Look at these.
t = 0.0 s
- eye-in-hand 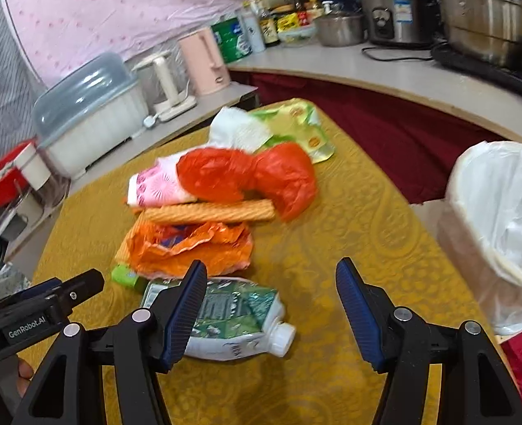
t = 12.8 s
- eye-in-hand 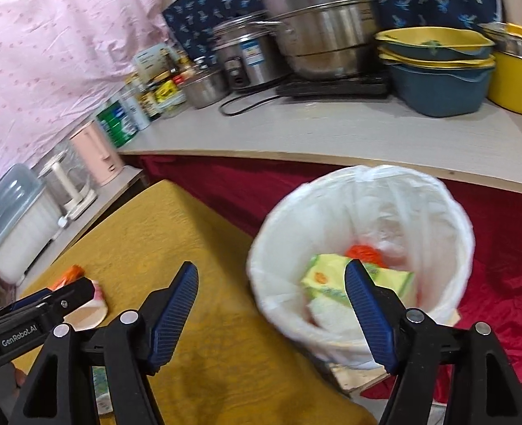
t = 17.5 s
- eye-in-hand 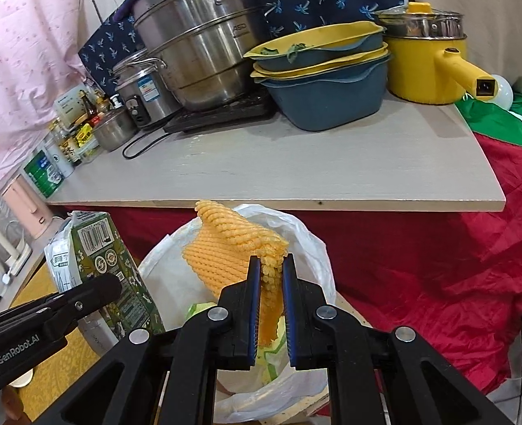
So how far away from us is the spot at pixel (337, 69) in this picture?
About 281 millimeters
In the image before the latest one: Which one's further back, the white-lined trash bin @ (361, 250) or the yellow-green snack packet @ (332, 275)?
The white-lined trash bin
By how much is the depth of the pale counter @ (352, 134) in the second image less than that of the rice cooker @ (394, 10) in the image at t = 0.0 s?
98 millimeters
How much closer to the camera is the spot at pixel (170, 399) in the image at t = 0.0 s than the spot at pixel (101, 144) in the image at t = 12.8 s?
606 millimeters
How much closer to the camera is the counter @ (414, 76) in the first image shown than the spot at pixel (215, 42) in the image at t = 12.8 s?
275 millimeters
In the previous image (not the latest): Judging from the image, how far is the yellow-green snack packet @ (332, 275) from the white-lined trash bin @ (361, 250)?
About 92 millimeters
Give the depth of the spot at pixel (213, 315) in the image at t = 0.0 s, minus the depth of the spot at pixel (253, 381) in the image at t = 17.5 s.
-103 millimeters
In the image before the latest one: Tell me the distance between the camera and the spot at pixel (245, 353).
About 231 millimeters
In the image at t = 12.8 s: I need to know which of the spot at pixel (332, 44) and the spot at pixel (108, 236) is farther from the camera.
The spot at pixel (108, 236)
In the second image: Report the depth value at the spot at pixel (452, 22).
About 381 millimeters
